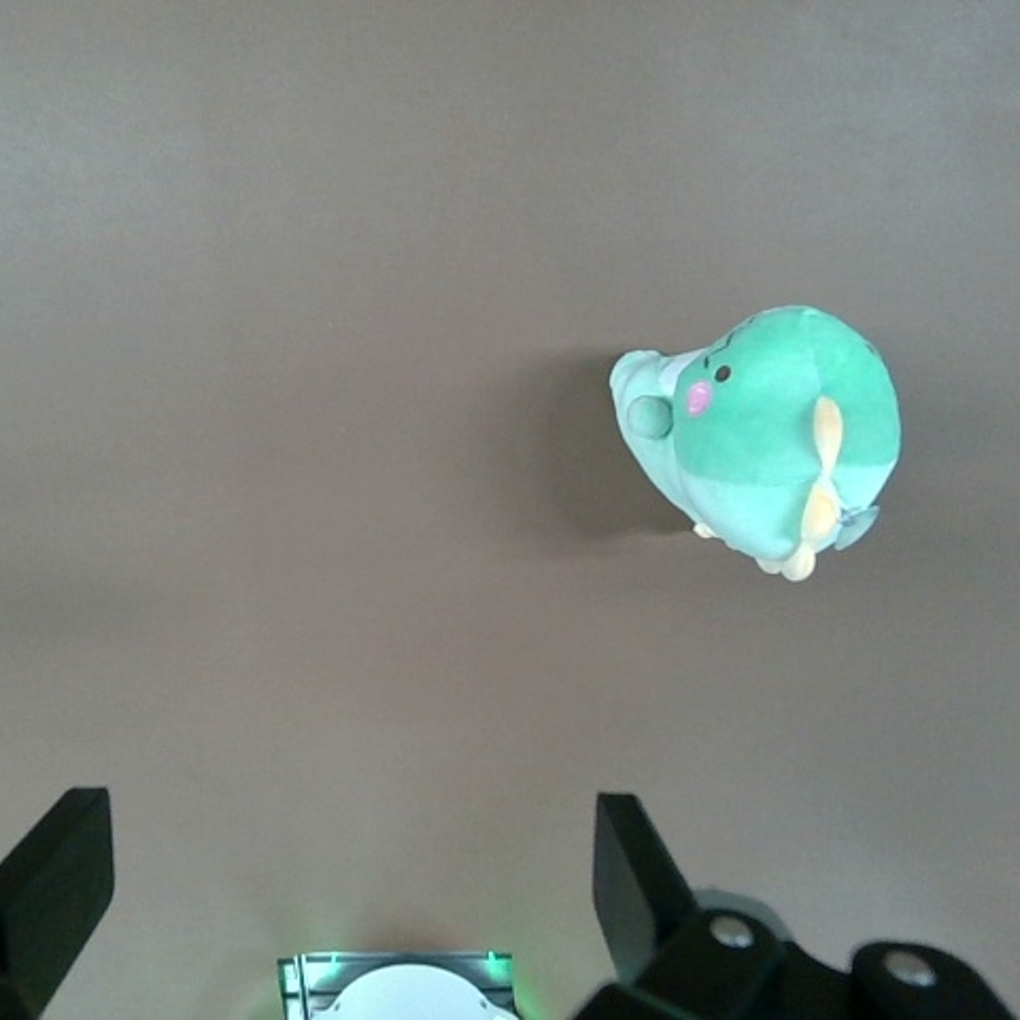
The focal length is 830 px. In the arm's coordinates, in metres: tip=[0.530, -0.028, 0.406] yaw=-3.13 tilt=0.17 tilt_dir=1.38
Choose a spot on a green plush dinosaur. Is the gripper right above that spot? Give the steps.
Green plush dinosaur: pixel (770, 438)
Going straight down, the gripper lands at: (412, 433)
Offset right in the image: about 0.170 m
Offset up in the image: about 0.028 m
Image right, in the arm's axes = (cos(yaw), sin(yaw)) = (cos(-3.13), sin(-3.13)) = (-1.000, -0.012)
Image up, in the arm's axes = (-sin(yaw), cos(yaw)) = (0.012, -1.000)
Move = offset right * image right + offset up * image up = 0.170 * (-1.000, -0.012) + 0.028 * (0.012, -1.000) = (-0.170, -0.030) m
New position = tip + move = (0.530, -0.028) + (-0.170, -0.030) = (0.360, -0.058) m
Length of the move = sqrt((-0.170)^2 + (-0.030)^2) = 0.173 m
Lined up (within 0.02 m)? 0.173 >= 0.02, so no
